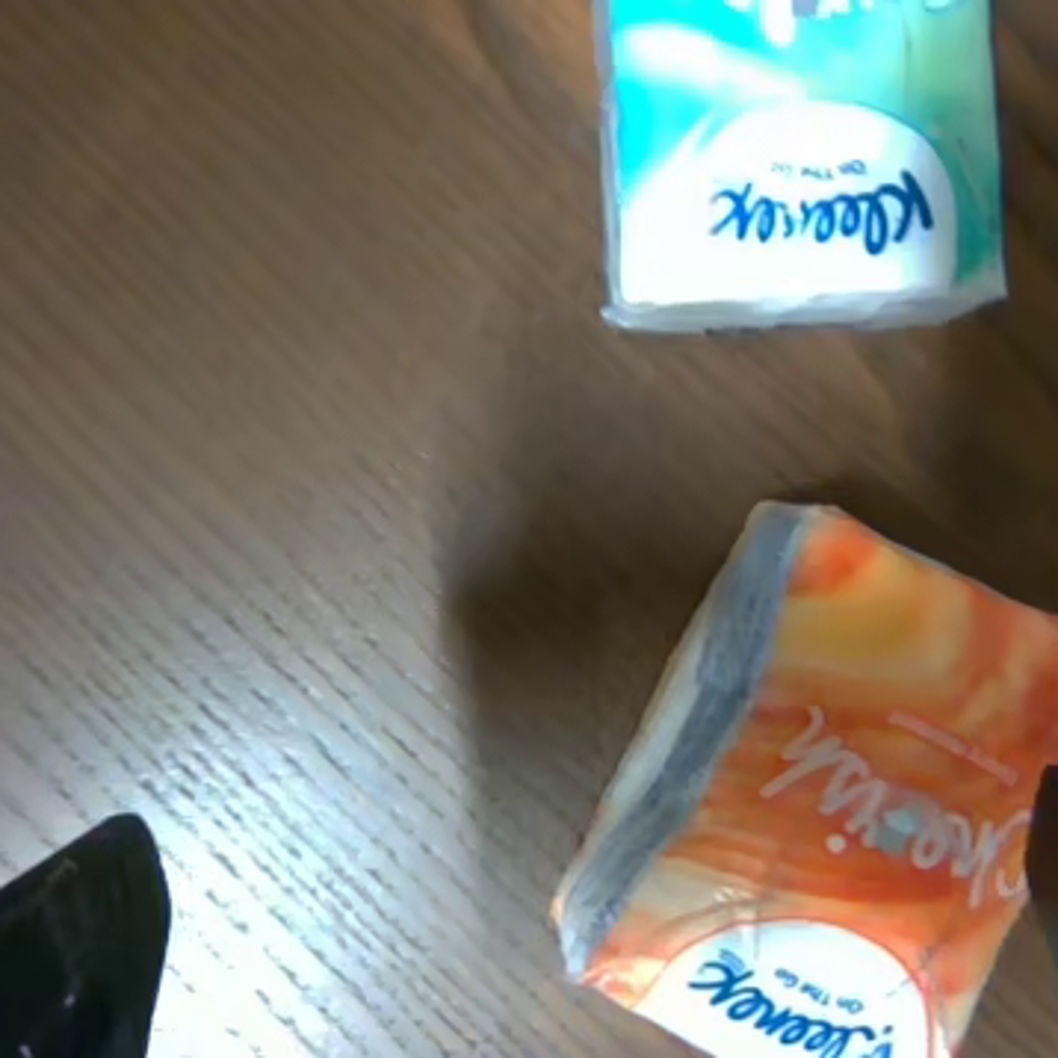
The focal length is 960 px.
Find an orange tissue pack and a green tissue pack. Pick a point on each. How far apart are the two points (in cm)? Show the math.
Orange tissue pack: pixel (858, 781), depth ≈ 11.9 cm
Green tissue pack: pixel (799, 149), depth ≈ 12.3 cm
Gap in the image plane ≈ 8.1 cm
Depth gap = 12.3 − 11.9 = 0.4 cm
Distance = √(gap in the image plane² + depth gap²) = √(8.1² + 0.4²) = 8.1 cm
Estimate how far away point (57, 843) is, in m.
0.152
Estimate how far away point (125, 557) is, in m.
0.152
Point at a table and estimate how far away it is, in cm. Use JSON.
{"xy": [78, 444], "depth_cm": 15.2}
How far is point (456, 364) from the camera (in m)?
0.152
